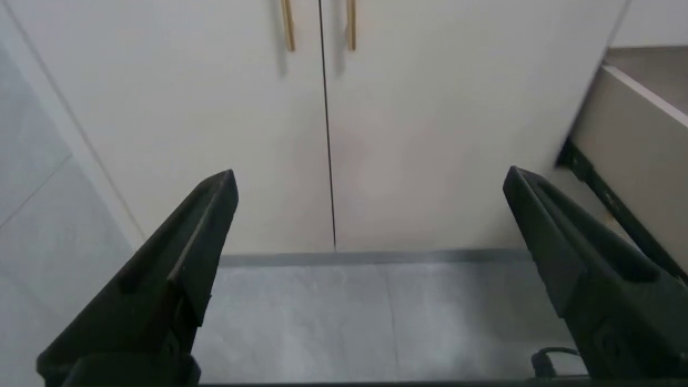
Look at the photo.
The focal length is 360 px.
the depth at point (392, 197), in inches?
28.0
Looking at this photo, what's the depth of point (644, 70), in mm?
633
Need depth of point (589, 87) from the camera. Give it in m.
0.568
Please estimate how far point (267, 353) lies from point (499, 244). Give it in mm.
567
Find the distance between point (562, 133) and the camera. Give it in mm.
618
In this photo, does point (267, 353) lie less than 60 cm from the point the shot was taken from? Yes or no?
no
